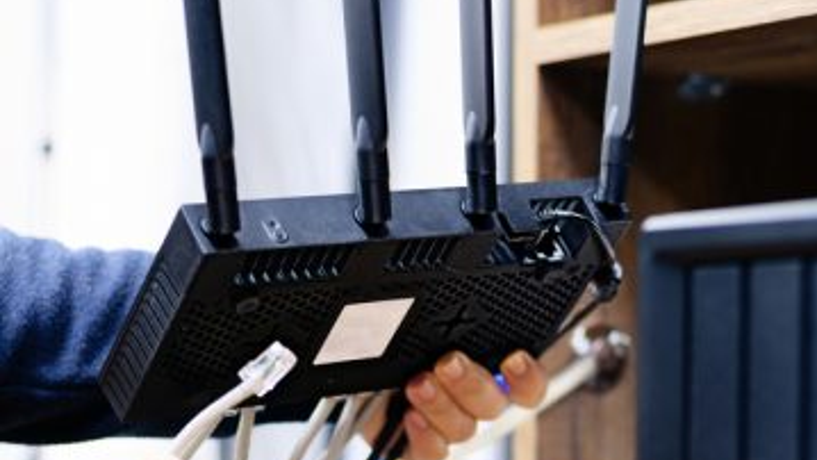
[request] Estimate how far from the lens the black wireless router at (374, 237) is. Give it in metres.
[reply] 1.213 m.
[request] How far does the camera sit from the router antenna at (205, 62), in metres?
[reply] 1.164 m.
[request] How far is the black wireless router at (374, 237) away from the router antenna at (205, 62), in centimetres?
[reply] 11.2 cm.
